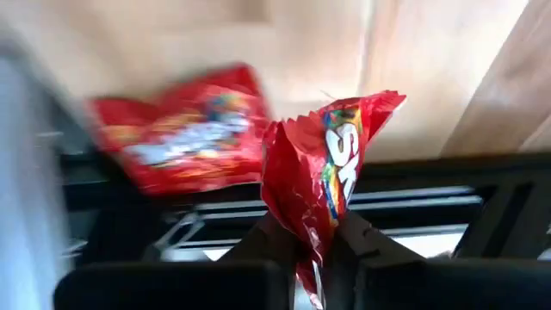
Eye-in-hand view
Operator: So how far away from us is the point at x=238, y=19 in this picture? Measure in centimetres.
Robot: 9.8
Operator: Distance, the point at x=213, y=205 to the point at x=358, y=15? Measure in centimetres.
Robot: 11.7
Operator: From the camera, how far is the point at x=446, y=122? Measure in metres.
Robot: 0.143
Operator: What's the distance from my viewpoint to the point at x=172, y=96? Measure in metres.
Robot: 0.121
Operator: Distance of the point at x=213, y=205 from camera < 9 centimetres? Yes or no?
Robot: no
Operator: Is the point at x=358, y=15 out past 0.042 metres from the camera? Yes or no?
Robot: yes
